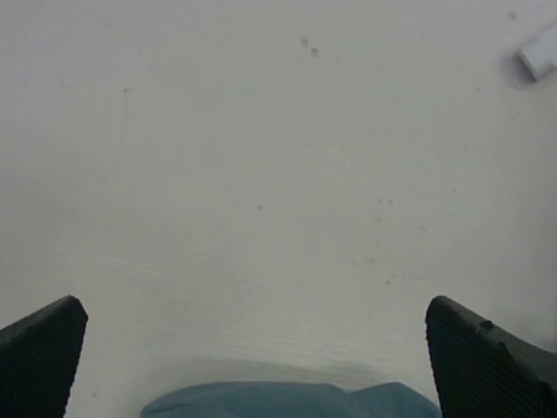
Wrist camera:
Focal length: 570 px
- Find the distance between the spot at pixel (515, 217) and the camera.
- Approx. 43.0 centimeters
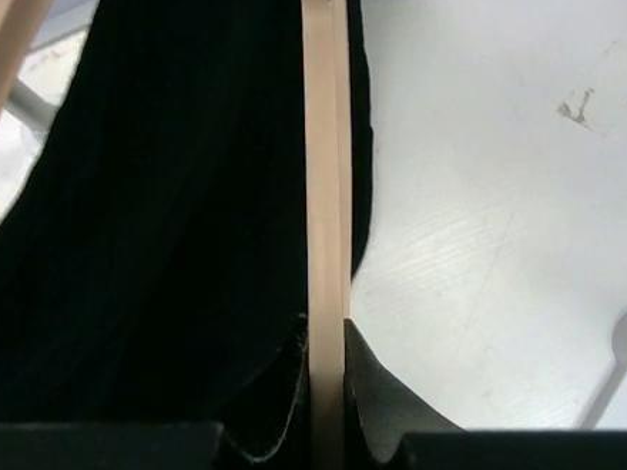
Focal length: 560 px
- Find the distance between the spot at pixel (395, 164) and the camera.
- Approx. 46.9 centimeters
